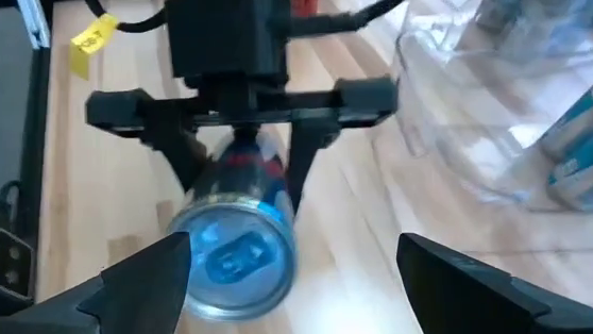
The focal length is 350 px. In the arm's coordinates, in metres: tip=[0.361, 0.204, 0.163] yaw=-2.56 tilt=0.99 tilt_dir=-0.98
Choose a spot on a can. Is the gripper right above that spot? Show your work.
Can: pixel (237, 215)
Where the gripper would land: (290, 277)
Gap right in the picture ≈ -0.019 m
Gap up in the picture ≈ 0.017 m
Picture right, in the arm's axes = (cos(yaw), sin(yaw)) = (cos(-2.56), sin(-2.56)) = (-0.836, -0.549)
Picture up, in the arm's axes = (-sin(yaw), cos(yaw)) = (0.549, -0.836)
Move = gap right × picture right + gap up × picture up = -0.019 × (-0.836, -0.549) + 0.017 × (0.549, -0.836) = (0.025, -0.004) m
New position = tip + move = (0.361, 0.204) + (0.025, -0.004) = (0.386, 0.200) m
Distance to move = √(0.025² + (-0.004)²) = 0.025 m
Lined up (within 0.02 m)? 0.025 ≥ 0.02, so no
